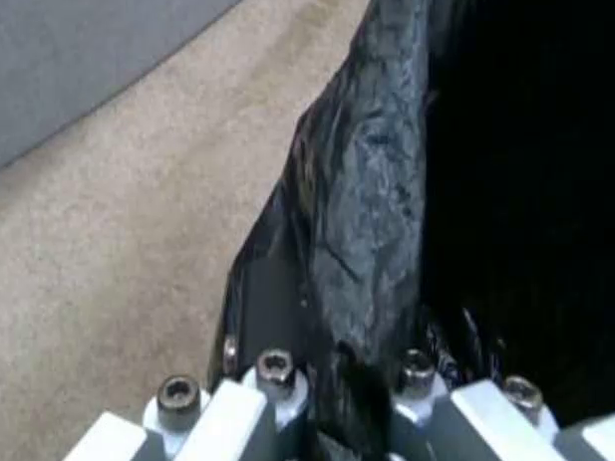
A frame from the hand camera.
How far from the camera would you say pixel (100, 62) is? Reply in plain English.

Looking through the camera, pixel (100, 62) is about 52.2 cm away.

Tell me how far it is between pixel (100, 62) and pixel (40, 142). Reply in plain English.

The Euclidean distance from pixel (100, 62) to pixel (40, 142) measures 9.2 cm.

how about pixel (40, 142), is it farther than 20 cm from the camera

Yes.

